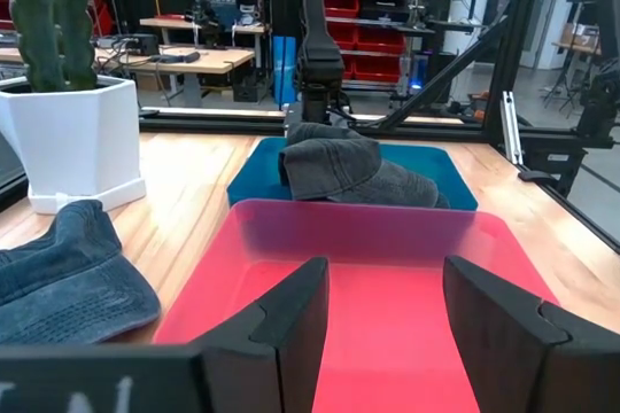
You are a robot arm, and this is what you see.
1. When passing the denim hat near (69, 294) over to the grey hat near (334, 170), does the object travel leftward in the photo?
no
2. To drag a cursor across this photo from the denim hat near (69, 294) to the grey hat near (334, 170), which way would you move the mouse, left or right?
right
